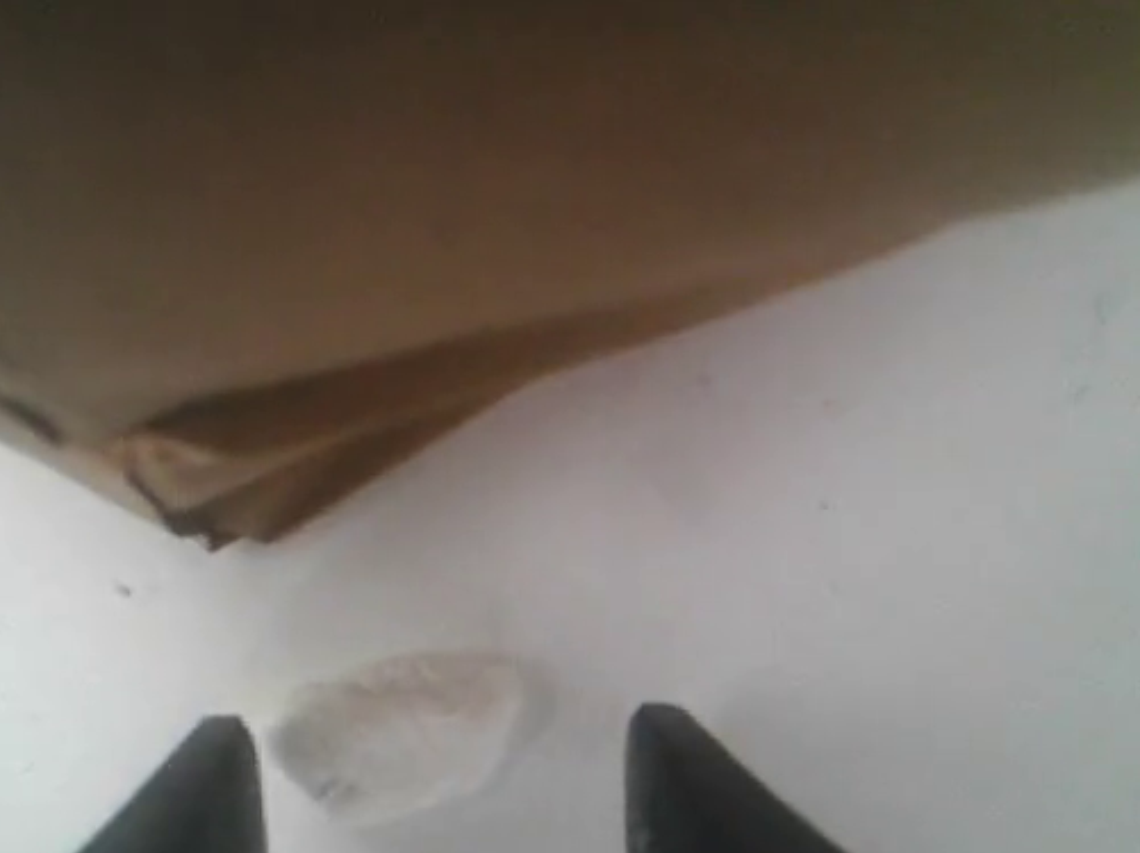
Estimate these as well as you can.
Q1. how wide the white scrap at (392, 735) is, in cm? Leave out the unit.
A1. 1.9

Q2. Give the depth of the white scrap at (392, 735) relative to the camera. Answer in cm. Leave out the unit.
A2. 13.8

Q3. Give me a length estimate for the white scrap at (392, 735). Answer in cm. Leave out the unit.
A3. 3.4

